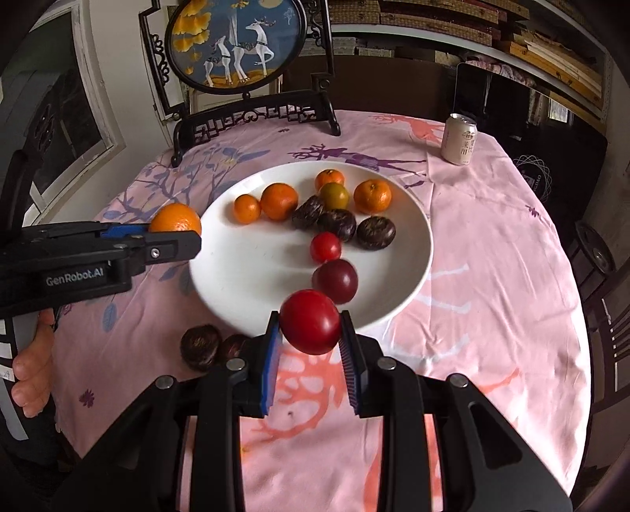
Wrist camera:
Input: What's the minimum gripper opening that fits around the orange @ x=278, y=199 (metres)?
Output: Approx. 0.041 metres.
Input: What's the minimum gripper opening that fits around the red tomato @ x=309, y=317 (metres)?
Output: Approx. 0.028 metres.
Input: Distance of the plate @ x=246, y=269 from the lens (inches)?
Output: Approx. 9.7 inches.
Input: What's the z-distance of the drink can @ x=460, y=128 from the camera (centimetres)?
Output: Approx. 32.0 centimetres.
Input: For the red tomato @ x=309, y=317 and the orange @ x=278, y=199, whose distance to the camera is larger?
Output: The orange.
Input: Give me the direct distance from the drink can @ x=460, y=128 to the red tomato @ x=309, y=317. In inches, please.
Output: Approx. 16.5 inches.
